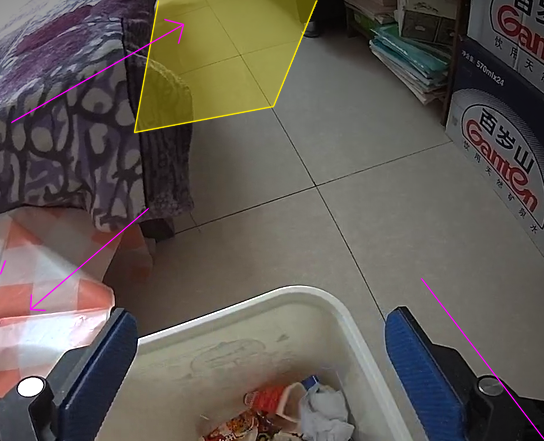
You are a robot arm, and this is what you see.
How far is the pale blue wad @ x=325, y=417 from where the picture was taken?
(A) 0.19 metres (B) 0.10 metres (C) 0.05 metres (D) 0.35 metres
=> D
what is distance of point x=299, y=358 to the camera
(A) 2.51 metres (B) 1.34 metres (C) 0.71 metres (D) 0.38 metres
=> D
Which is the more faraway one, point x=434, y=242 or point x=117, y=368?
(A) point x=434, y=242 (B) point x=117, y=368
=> A
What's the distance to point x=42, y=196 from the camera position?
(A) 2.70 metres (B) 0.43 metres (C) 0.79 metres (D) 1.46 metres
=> B
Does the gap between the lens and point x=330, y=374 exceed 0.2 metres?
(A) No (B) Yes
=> B
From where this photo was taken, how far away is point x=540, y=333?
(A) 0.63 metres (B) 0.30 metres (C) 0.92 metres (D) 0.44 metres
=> D
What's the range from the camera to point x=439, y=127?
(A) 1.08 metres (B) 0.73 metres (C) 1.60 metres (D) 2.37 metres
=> B
